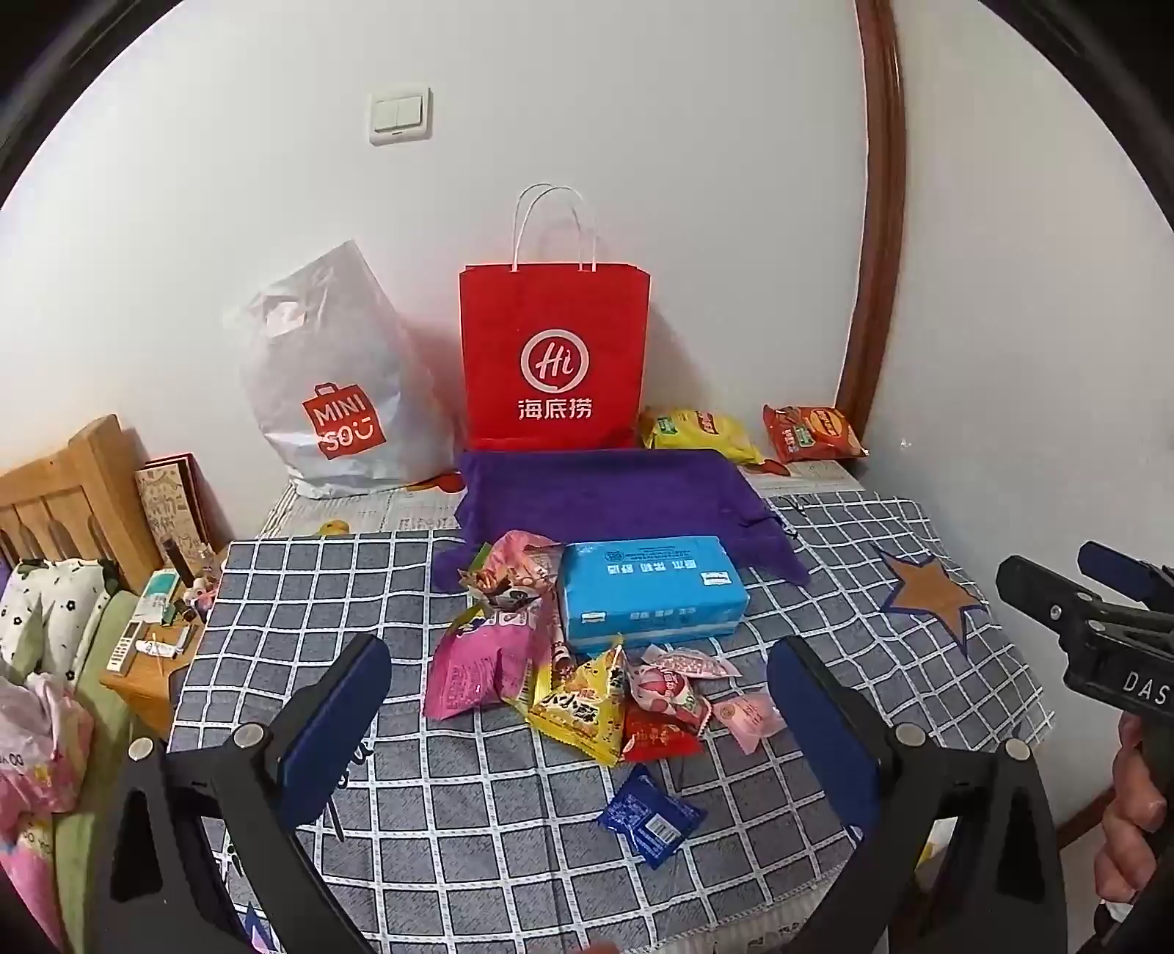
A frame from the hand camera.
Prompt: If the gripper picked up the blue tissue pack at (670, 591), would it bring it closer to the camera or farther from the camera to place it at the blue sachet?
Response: Closer

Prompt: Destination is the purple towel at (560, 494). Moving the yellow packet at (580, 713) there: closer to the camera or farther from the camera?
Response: Farther

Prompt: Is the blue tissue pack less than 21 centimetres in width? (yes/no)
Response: Yes

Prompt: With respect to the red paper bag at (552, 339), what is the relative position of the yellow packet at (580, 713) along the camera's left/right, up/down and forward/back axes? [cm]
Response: Right: 3.4 centimetres / down: 34.7 centimetres / back: 24.0 centimetres

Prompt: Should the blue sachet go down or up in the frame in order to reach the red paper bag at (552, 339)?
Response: Up

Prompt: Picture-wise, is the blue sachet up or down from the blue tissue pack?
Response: Down

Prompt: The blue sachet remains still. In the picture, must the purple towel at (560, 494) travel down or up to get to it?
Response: Down

